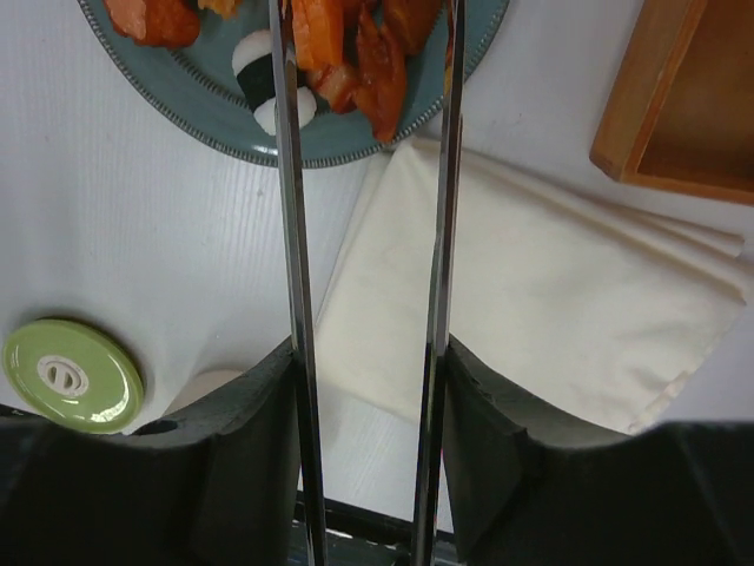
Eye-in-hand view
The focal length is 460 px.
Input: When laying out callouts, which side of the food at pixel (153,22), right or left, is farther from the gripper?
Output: left
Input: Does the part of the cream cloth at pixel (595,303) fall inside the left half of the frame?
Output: no
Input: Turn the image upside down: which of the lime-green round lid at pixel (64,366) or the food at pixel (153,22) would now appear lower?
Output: the food
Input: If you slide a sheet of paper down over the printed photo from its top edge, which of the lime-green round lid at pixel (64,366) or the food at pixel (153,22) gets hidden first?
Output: the food
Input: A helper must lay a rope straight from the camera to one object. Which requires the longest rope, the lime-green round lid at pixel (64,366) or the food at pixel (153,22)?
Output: the lime-green round lid
